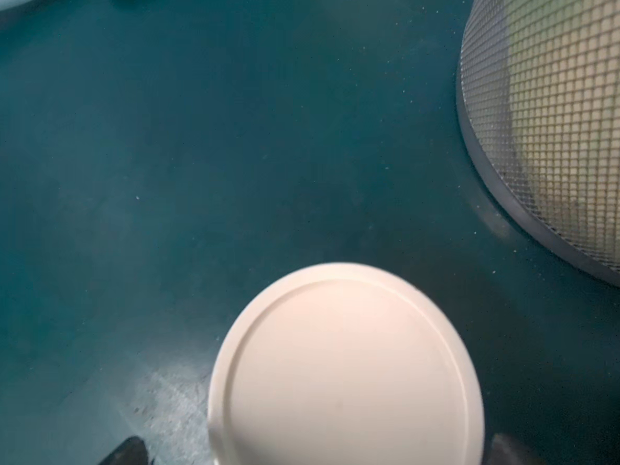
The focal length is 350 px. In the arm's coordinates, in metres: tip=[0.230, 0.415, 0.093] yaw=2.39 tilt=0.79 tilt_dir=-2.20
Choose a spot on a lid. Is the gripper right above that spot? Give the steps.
Lid: at (346, 413)
Spot straight below the gripper: (315, 453)
Error right in the image: about 0.010 m
Error up in the image: about 0.010 m
Image right, in the arm's axes = (cos(yaw), sin(yaw)) = (cos(2.39), sin(2.39)) = (-0.731, 0.683)
Image up, in the arm's axes = (-sin(yaw), cos(yaw)) = (-0.683, -0.731)
Move = error right * image right + error up * image up = 0.010 * (-0.731, 0.683) + 0.010 * (-0.683, -0.731) = (-0.014, 0.000) m
Goal = tip + move = (0.230, 0.415) + (-0.014, 0.000) = (0.216, 0.415) m
Distance to move = sqrt((-0.014)^2 + 0.000^2) = 0.014 m
Lined up (within 0.02 m)? 0.014 < 0.02, so yes
